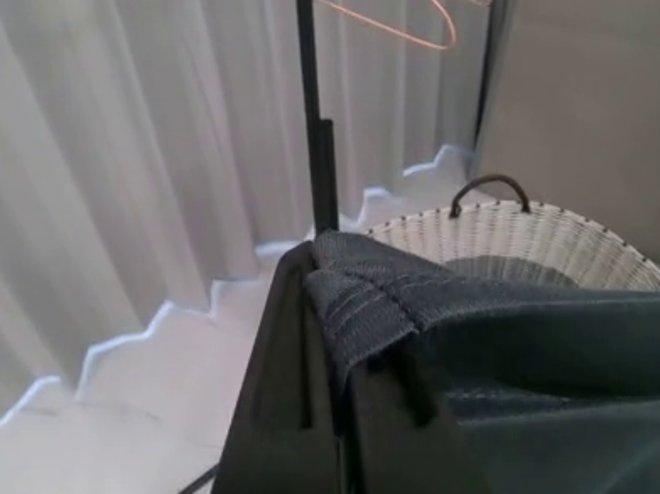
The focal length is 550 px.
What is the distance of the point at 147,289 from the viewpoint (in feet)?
4.756

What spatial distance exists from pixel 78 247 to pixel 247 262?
492mm

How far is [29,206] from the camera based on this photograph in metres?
1.136

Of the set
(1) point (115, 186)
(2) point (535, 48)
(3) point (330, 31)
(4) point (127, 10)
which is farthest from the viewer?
(2) point (535, 48)

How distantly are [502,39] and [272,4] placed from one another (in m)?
0.769

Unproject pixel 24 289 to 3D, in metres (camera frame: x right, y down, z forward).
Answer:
(-0.695, 0.095, 1.179)

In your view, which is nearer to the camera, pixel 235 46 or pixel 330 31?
pixel 235 46

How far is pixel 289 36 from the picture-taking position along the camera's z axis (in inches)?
53.50

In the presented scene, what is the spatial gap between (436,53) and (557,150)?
1.549ft

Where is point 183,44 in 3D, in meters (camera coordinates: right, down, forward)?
(-0.319, -0.439, 1.180)

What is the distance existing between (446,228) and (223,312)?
2.348 feet

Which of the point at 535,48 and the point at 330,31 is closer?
the point at 330,31

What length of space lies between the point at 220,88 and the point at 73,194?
0.411 meters

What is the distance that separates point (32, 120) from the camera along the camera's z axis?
104.8 centimetres

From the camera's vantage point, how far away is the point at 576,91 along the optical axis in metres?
1.611

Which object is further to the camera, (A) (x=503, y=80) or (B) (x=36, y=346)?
(A) (x=503, y=80)

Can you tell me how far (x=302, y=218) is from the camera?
1.704 metres

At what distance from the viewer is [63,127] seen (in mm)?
1096

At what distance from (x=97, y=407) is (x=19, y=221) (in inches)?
19.83

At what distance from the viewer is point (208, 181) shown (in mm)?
1396

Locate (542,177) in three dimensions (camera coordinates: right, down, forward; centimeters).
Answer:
(65.1, -21.1, 177.7)

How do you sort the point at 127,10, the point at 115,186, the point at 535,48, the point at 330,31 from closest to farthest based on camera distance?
1. the point at 127,10
2. the point at 115,186
3. the point at 330,31
4. the point at 535,48

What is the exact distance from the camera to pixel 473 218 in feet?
3.673
